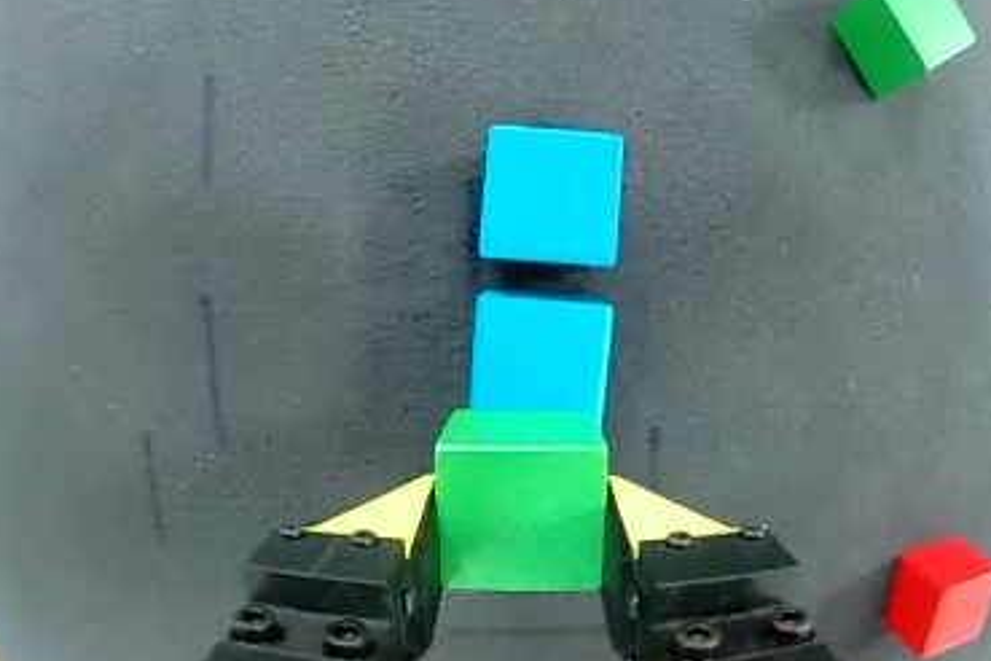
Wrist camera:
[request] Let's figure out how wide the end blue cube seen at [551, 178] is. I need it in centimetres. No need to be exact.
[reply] Approximately 3 cm.
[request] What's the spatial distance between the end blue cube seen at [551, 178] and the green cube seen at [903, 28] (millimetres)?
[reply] Straight line: 110 mm.
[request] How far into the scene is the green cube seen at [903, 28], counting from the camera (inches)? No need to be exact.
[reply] It's about 5 in away.
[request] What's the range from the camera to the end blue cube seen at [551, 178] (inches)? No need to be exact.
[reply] Its depth is about 5 in.
